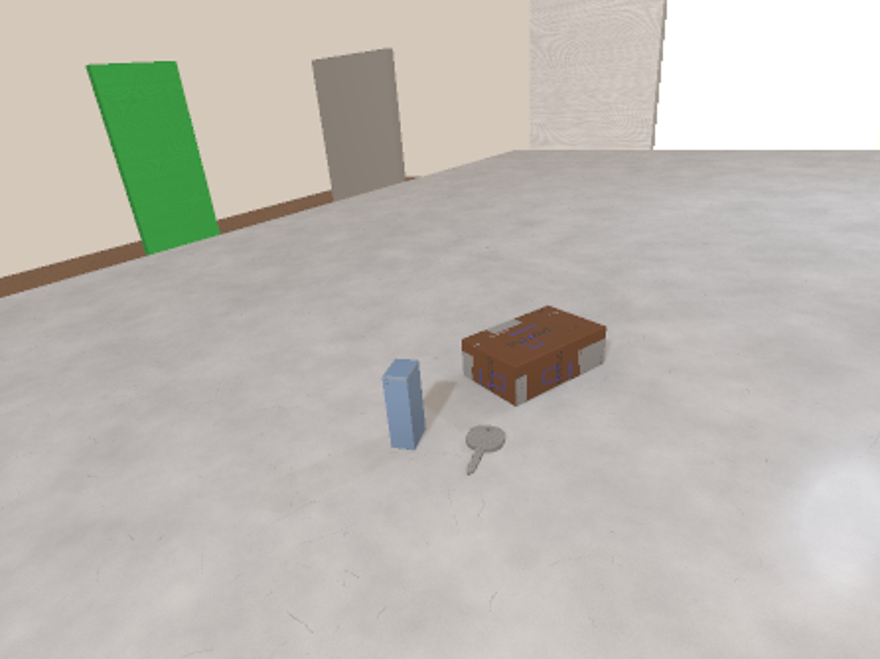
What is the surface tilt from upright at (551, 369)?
Approx. 0°
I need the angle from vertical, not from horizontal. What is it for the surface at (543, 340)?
Approx. 89°
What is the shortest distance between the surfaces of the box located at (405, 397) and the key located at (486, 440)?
Approx. 3.0 cm
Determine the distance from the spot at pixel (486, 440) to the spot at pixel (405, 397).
Approx. 6.2 cm
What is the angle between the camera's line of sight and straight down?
Approx. 65°
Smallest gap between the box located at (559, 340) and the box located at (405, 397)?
Approx. 6.5 cm
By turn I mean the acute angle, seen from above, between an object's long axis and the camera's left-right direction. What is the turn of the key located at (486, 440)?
Approx. 69°
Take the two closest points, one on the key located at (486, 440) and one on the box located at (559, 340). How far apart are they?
Approx. 3.1 cm
